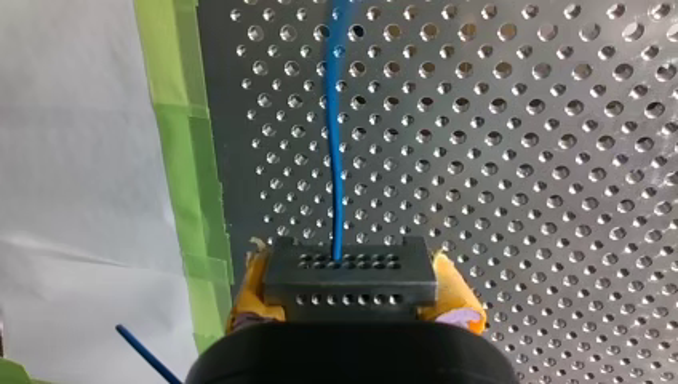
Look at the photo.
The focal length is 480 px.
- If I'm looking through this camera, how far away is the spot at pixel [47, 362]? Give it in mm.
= 534
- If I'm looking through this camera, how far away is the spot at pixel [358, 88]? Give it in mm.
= 286
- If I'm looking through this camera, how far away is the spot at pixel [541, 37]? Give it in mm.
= 252
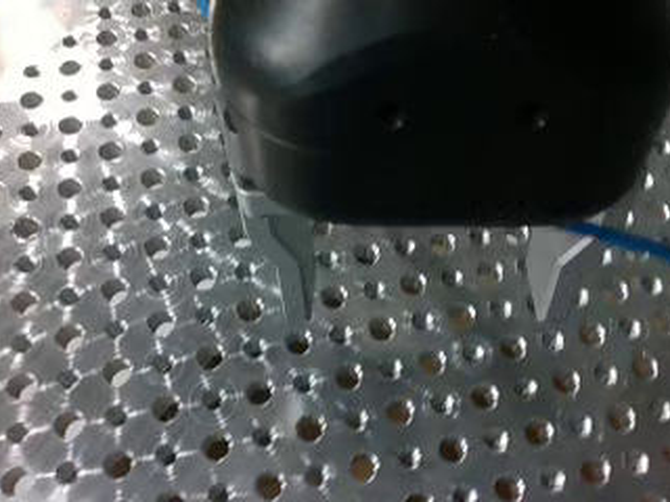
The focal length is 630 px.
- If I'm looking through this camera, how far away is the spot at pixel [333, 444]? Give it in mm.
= 196
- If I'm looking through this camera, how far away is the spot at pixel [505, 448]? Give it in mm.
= 196
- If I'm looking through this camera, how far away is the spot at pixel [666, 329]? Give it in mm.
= 215
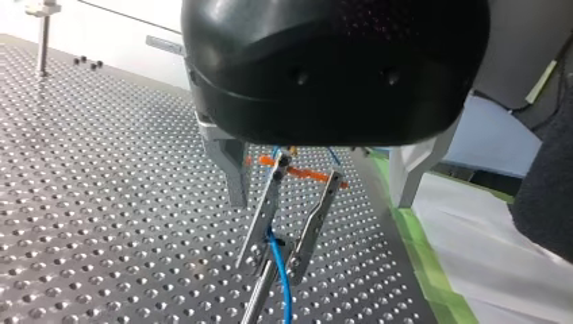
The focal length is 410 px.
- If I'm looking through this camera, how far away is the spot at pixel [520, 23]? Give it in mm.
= 1229
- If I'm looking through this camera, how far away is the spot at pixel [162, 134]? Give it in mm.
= 572
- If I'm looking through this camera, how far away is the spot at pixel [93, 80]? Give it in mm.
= 675
